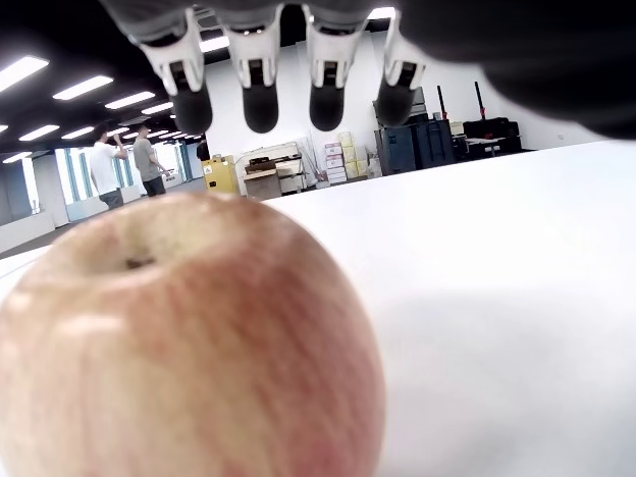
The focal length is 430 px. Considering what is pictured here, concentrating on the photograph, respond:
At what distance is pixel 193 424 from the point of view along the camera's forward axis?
34 mm

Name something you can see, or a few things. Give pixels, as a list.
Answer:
- red-yellow apple [183,350]

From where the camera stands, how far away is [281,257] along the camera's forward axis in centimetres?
5.0

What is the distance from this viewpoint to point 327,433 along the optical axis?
0.136 feet

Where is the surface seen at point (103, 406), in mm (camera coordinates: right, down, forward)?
(-19, 15, 32)

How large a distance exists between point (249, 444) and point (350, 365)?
0.017 meters

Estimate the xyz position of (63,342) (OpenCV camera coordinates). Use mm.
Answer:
(-25, 10, 35)

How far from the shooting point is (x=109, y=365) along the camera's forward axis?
0.111 feet

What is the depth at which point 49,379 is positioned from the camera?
3.3 cm

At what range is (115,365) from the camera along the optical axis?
0.034 metres

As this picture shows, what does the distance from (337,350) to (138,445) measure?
25 mm

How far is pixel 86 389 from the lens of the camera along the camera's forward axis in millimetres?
33

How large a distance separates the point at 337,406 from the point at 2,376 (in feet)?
0.129

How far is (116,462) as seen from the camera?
3.0cm
